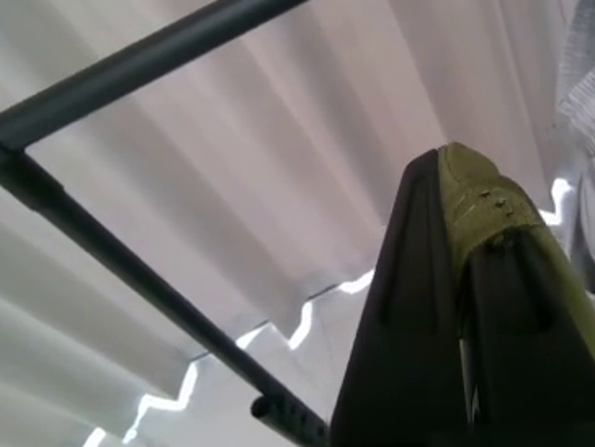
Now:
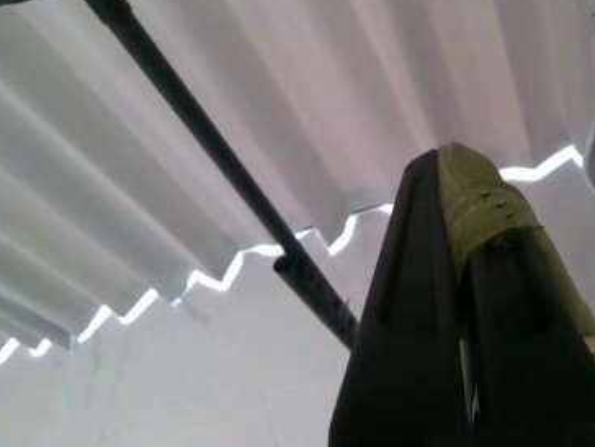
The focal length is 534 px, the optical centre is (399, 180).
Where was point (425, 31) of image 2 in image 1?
[355, 113]
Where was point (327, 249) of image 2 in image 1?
[287, 343]
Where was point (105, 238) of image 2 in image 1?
[38, 382]
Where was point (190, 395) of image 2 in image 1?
out of view
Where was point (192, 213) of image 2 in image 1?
[134, 335]
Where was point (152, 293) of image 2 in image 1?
[99, 433]
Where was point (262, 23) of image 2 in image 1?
[187, 130]
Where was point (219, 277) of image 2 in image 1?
[174, 396]
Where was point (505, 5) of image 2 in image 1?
[429, 77]
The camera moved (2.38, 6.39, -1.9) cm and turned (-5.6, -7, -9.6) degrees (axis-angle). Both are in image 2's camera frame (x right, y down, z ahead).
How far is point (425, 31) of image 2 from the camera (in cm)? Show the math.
Match in image 1: (355, 113)
Lens distortion: small
Corrected for the turn = (355, 113) rotated by (5.6, 7, 9.6) degrees = (436, 58)
Parallax in y = 58 - 31 = 27 px
Pixels from centre = 58 - 180 = -122 px
Depth = (focal length * move down - pixels from centre * move ahead) / parallax = (534 * 6.39 - (-122) * (-1.9)) / 27 = (3412.26 - 231.8) / 27 = 3180.46 / 27 = 117.8 cm
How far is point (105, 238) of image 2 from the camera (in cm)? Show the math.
Match in image 1: (38, 382)
Lens distortion: too large to triangulate
Estimated depth ~ 145.2 cm
